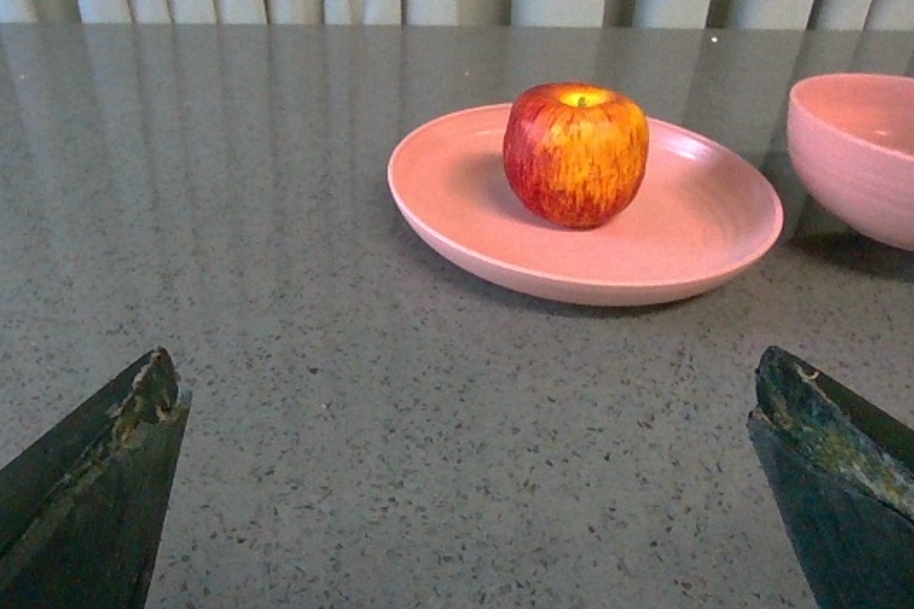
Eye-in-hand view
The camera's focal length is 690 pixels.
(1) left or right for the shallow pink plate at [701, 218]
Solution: right
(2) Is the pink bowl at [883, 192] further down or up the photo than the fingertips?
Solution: up
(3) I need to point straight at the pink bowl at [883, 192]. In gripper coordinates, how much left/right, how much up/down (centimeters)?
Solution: right by 20.0cm and down by 6.9cm
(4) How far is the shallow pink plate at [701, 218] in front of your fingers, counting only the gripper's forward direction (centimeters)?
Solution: 22.7cm
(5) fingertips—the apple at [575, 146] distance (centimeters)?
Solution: 23.4cm
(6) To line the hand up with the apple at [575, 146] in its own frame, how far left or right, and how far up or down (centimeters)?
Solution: right by 7.5cm and down by 6.3cm
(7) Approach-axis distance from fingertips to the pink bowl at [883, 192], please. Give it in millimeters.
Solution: 178mm
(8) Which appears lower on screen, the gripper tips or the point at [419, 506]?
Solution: the point at [419, 506]
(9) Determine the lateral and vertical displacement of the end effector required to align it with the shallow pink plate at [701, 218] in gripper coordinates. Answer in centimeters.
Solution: right by 15.1cm and down by 11.0cm
